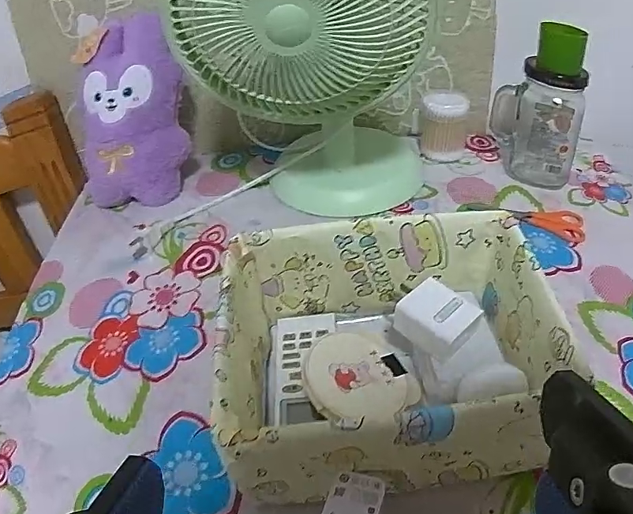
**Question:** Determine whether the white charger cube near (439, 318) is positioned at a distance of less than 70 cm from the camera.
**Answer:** Yes

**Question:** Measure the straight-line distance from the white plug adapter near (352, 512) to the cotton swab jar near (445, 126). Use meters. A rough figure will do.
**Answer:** 0.44 m

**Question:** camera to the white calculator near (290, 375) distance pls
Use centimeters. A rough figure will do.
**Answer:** 32 cm

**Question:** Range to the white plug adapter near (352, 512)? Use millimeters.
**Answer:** 219 mm

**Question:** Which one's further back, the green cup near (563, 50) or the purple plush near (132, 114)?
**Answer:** The purple plush

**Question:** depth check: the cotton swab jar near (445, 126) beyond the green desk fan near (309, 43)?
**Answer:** Yes

